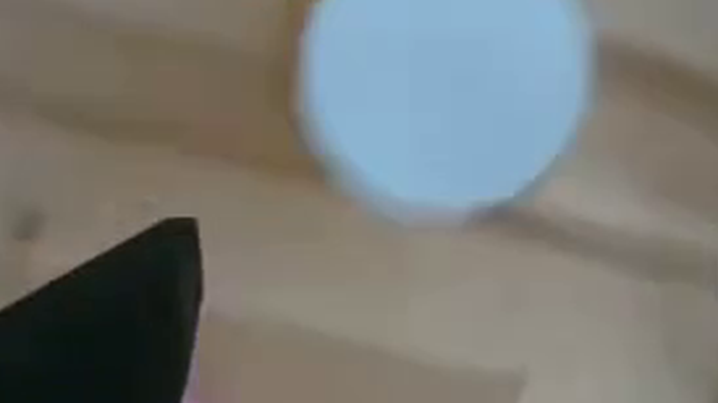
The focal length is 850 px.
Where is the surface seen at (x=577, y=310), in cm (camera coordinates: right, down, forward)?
(5.5, 2.7, 21.2)

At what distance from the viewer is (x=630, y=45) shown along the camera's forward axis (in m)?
0.197

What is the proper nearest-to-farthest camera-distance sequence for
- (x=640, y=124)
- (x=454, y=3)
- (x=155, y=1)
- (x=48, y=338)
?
(x=48, y=338) → (x=454, y=3) → (x=155, y=1) → (x=640, y=124)

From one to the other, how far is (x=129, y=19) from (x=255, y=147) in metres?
0.039

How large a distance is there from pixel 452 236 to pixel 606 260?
0.041 meters

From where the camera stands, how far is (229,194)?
0.194 metres

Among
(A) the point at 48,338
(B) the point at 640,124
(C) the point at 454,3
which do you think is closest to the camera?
(A) the point at 48,338

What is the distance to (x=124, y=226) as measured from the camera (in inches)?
7.57

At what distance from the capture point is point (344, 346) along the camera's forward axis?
0.676 feet

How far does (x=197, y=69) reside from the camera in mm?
186

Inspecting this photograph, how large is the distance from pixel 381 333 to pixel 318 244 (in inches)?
1.07

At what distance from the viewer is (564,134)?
13.2 cm

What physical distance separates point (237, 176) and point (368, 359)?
0.180 ft

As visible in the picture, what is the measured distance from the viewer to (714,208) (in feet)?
0.690

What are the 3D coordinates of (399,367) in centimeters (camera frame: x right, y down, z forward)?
(1.0, 4.0, 20.9)

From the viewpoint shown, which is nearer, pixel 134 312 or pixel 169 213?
pixel 134 312

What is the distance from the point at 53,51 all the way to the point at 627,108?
0.132 meters

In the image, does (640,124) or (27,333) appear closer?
(27,333)

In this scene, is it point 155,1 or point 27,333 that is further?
point 155,1

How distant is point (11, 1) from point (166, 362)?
4.49 inches

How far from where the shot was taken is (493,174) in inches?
5.24

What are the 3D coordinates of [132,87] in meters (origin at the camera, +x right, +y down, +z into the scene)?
(-0.049, -0.025, 0.185)

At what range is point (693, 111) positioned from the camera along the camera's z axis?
0.667ft
